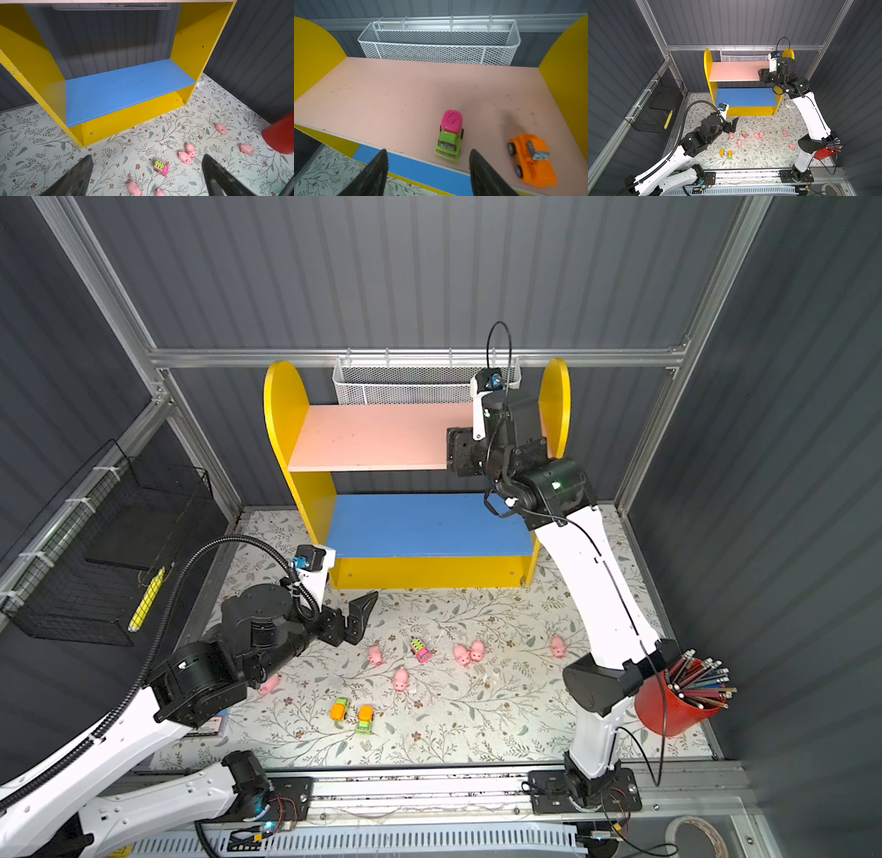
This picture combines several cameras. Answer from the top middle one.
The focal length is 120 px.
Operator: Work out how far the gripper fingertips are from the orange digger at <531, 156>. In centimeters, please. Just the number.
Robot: 10.8
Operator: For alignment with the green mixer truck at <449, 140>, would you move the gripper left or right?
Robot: right
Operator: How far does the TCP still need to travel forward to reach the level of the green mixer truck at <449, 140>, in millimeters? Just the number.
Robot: 33
